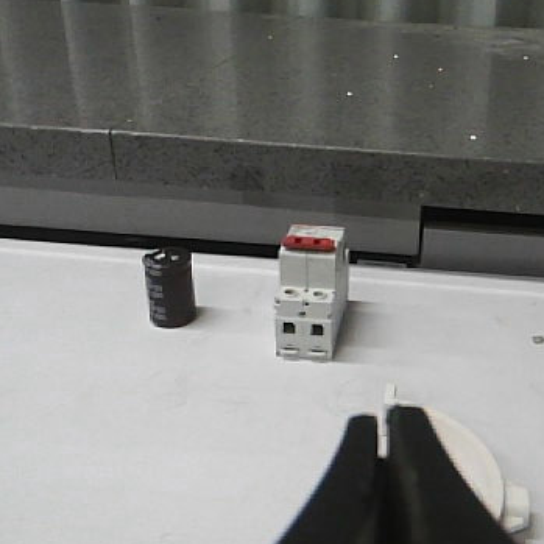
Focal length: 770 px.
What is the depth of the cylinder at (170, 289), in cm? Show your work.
Real span ~ 5.5 cm
Opposite edges: (165, 248), (175, 328)
Span in pixels = sqrt((175 - 165)**2 + (328 - 248)**2) = 81 px
Depth = focal length * real span / span in pixels = 770 * 5.5 / 81 = 52.3 cm
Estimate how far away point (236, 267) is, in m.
0.59
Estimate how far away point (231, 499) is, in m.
0.37
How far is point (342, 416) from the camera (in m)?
0.43
